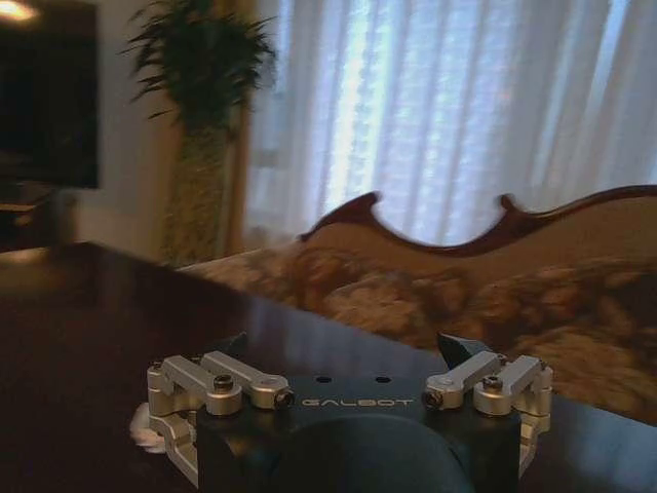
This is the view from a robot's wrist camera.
Q: Estimate depth: the spot at pixel (17, 214). [m]
A: Around 1.92 m.
Q: From this vantage point, how far off is the spot at pixel (525, 221), in m?
A: That's 1.53 m.
Q: Relative to the camera, is the spot at pixel (338, 81) nearer than the spot at pixel (493, 337)?
A: No
Q: What's the camera depth reading for the spot at pixel (524, 72), in m?
A: About 1.96 m from the camera.
